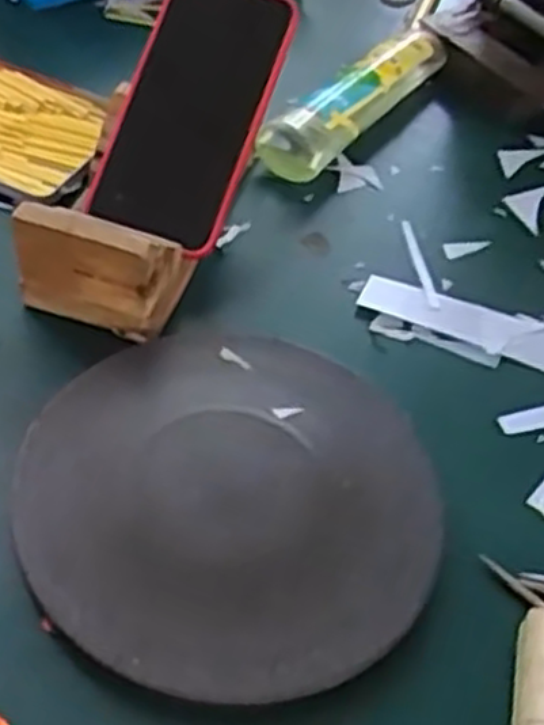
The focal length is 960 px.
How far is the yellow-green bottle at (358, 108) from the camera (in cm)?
67.3
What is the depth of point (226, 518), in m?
0.45
